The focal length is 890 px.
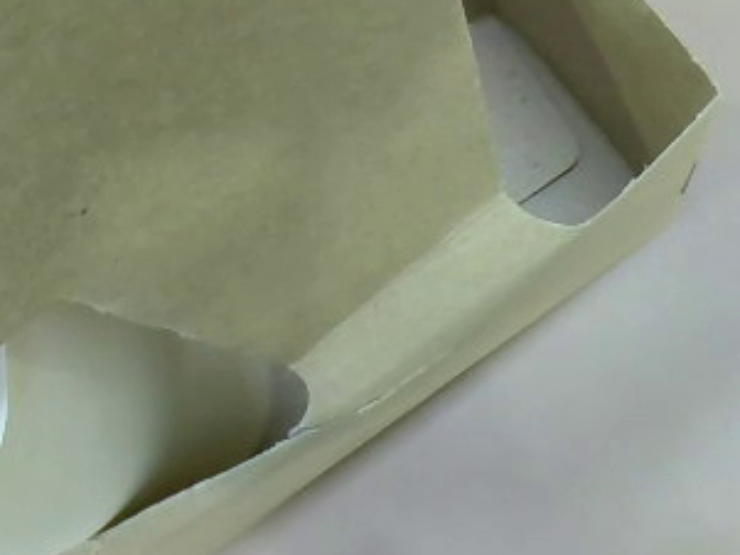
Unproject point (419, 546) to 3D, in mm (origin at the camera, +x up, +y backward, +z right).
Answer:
(-73, -234, 13)

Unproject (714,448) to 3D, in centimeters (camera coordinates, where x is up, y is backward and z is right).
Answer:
(-4.4, -22.0, 9.1)

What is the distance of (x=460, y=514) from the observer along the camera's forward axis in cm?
23.3

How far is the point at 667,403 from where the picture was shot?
0.23 meters

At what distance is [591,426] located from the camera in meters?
0.23

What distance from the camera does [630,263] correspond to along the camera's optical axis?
23.6 centimetres

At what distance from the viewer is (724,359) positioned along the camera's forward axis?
224 mm

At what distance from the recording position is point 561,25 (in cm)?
21.8

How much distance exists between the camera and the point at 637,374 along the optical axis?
9.02 inches

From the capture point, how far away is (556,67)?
0.810 ft

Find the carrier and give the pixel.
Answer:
(178,84)
